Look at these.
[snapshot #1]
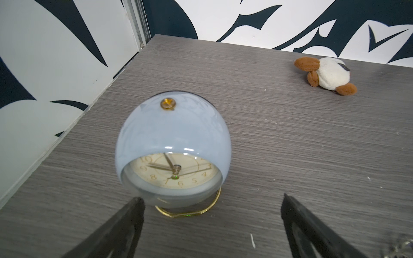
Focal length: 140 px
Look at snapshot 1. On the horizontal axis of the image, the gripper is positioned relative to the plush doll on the left.
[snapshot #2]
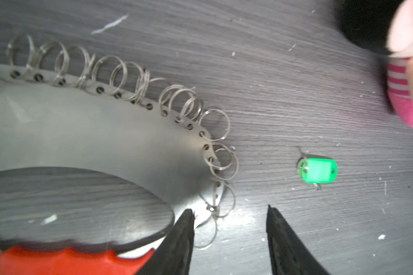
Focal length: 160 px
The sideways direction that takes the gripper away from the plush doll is left.
